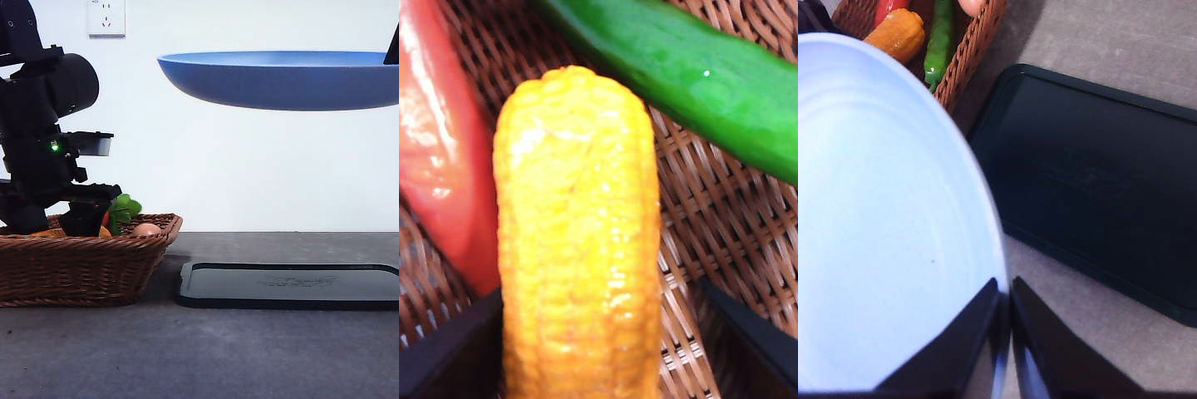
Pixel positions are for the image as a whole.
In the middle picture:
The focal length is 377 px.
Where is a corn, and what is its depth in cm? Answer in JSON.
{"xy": [579, 241], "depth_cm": 9.2}
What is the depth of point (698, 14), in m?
0.148
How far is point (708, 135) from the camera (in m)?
0.121
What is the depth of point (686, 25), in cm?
12.0
